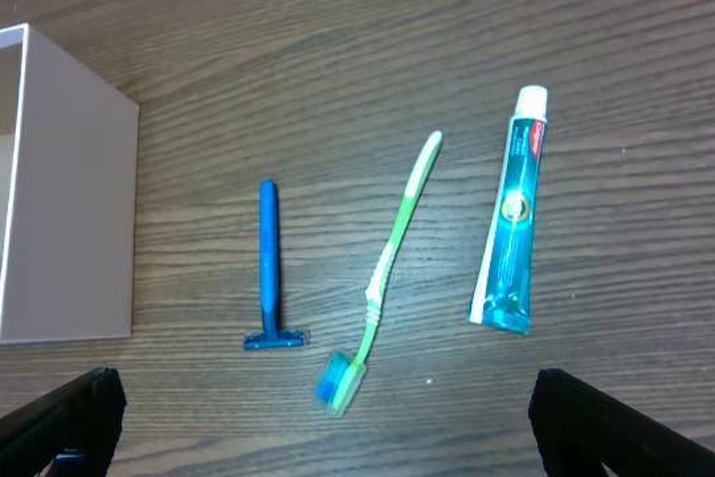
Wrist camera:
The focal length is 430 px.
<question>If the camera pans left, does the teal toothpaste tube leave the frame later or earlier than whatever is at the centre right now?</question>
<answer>earlier</answer>
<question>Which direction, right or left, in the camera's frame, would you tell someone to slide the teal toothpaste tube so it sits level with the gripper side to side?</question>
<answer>left</answer>
